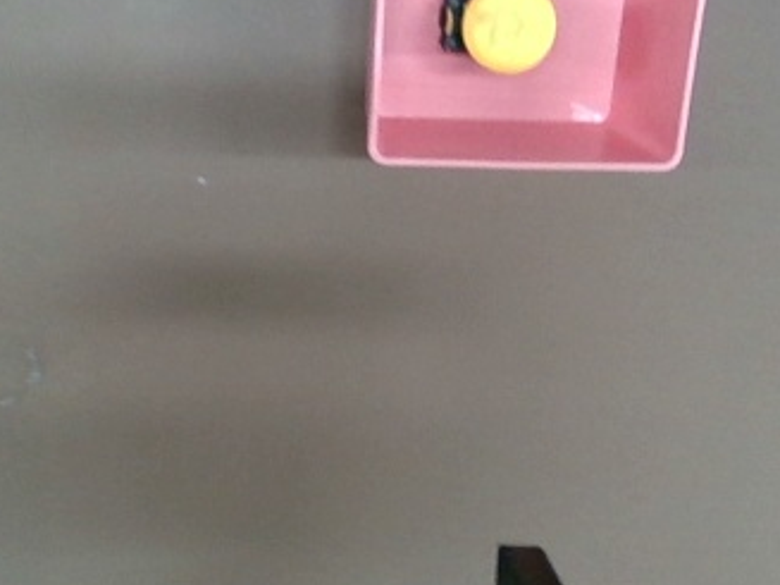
Q1. If the gripper must move toward the yellow button at (504, 29), should it shift left or right in the camera image?
A1. right

Q2. Does moving the pink bin at (666, 39) to the image centre require decreasing its x-coordinate?
A2. yes

